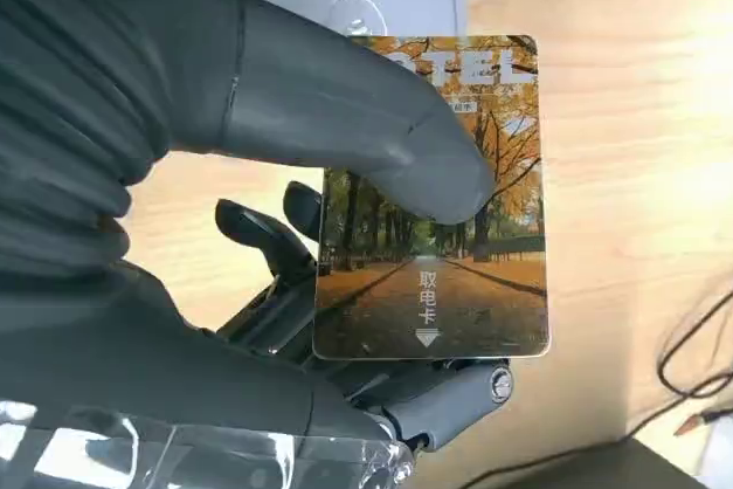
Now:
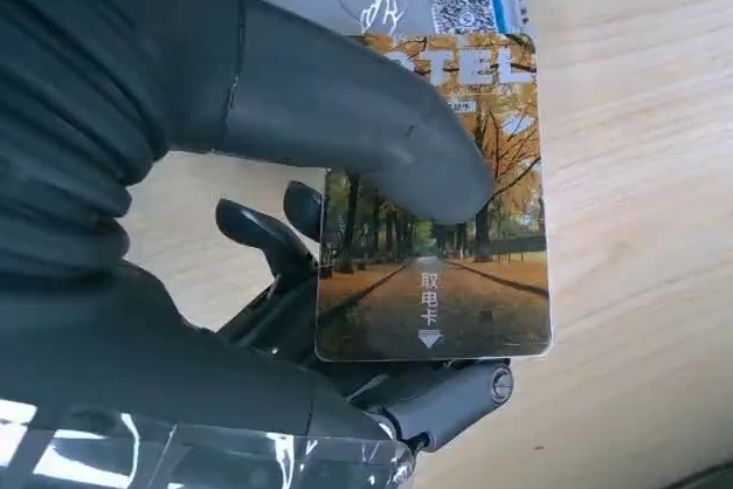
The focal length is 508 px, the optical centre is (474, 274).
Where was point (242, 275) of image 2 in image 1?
[210, 241]
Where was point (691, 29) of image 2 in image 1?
[598, 107]
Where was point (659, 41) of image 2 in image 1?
[573, 112]
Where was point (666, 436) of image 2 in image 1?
[538, 421]
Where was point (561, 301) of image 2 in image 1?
hidden
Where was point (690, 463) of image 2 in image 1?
[554, 445]
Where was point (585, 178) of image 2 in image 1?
hidden
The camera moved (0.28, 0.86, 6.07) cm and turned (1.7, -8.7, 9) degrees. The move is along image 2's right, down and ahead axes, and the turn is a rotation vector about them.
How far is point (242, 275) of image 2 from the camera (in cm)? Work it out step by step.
Same point in image 1: (210, 241)
Lens distortion: small
Corrected for the turn = (210, 241) rotated by (-1.7, 8.7, -9) degrees = (301, 291)
Shift in x = 301 - 242 = 59 px
Pixels from centre = 301 - 474 = -173 px
Depth = (focal length · move right - pixels from centre · move ahead) / shift = (508 · 0.28 - (-173) · 6.07) / 59 = (142.24 - (-1050.11)) / 59 = 1192.35 / 59 = 20.2 cm
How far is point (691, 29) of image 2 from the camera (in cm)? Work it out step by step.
Same point in image 1: (598, 107)
Lens distortion: small
Corrected for the turn = (598, 107) rotated by (-1.7, 8.7, -9) degrees = (653, 92)
Shift in y = 92 - 29 = 63 px
Pixels from centre = 92 - 274 = -182 px
Depth = (focal length · move down - pixels from centre · move ahead) / shift = (508 · 0.86 - (-182) · 6.07) / 63 = (436.88 - (-1104.74)) / 63 = 1541.62 / 63 = 24.5 cm
